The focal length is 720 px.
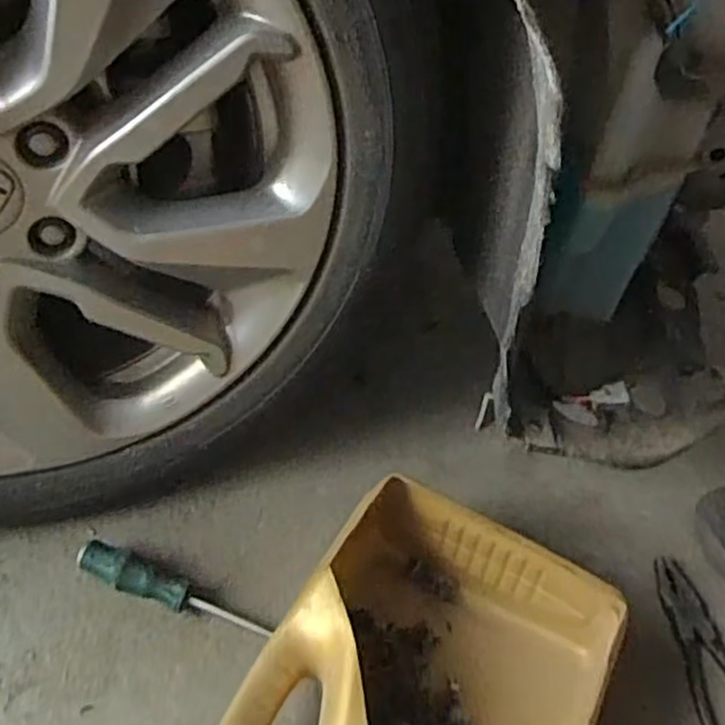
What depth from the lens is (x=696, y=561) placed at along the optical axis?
67.0cm

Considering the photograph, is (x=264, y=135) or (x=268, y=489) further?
(x=268, y=489)

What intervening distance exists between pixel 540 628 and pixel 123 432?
1.218 feet

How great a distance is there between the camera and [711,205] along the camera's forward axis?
740mm

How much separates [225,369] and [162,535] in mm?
168

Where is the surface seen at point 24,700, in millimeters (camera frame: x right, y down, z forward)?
(-248, 247, 526)

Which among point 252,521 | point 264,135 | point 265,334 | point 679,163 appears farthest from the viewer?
point 252,521

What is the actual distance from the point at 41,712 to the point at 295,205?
0.409m

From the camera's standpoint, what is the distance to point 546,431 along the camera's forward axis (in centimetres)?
51.3

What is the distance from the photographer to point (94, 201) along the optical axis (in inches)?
18.21

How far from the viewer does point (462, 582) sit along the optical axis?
24.14 inches

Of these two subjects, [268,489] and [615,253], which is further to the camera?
[268,489]

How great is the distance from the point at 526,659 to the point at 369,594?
0.426ft

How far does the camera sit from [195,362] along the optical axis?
592mm

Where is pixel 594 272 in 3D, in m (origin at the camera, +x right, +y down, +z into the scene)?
(0.164, -0.065, 0.523)

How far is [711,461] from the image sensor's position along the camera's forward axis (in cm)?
76.1

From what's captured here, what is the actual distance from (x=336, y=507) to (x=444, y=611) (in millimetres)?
130

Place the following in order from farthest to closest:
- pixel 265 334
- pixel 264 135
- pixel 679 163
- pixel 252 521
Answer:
pixel 252 521, pixel 265 334, pixel 264 135, pixel 679 163

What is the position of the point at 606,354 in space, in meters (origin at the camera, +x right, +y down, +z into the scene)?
(0.200, -0.007, 0.607)

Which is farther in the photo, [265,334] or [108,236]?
[265,334]

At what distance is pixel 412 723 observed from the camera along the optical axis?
528mm

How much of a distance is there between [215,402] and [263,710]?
235 millimetres

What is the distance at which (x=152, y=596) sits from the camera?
22.89 inches
